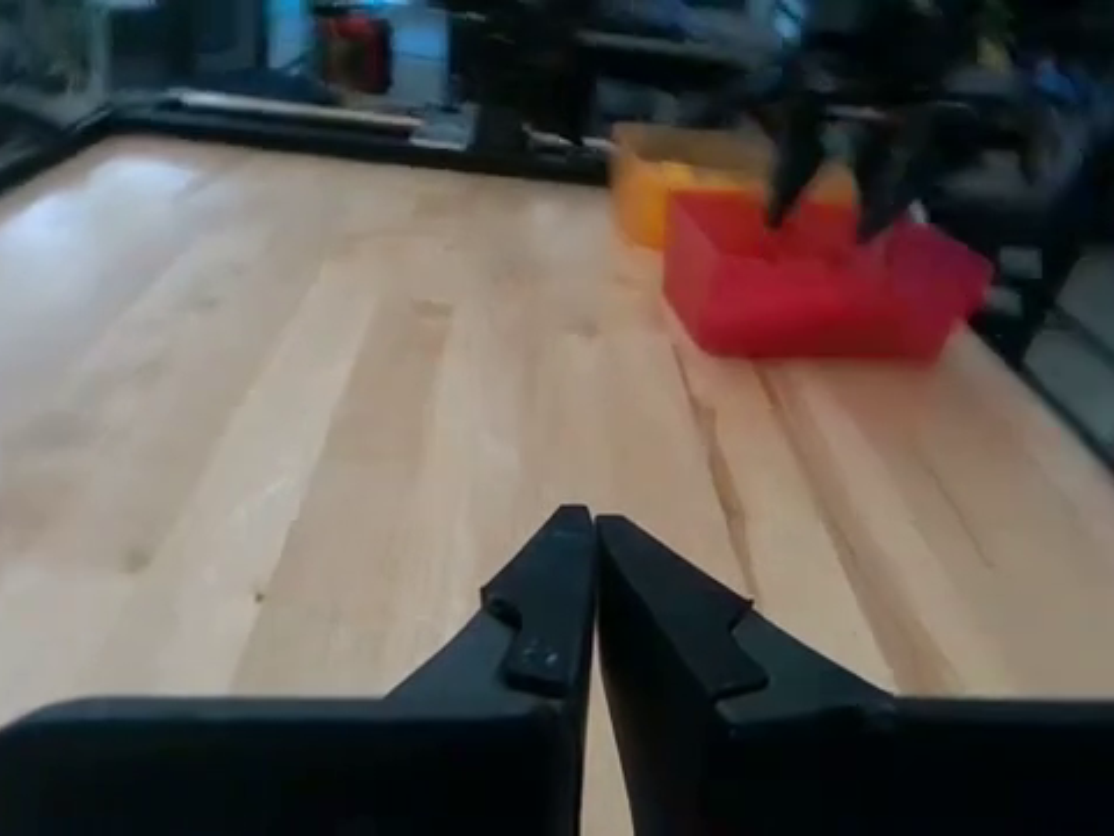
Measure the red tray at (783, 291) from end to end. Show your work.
Real span ≈ 19.5 cm
Edge pixels: (665, 268), (981, 301)
Span in the image = √((981 − 665)² + (301 − 268)²) = 318 px
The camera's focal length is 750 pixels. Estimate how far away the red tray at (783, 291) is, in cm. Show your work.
Distance from the camera = focal length × real span ÷ span in the image = 750 × 19.5 ÷ 318 = 46.0 cm
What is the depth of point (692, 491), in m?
0.357
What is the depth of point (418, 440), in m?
0.369
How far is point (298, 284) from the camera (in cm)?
49.3
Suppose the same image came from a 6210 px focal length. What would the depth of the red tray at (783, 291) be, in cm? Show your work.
Distance from the camera = focal length × real span ÷ span in the image = 6210 × 19.5 ÷ 318 = 380.8 cm
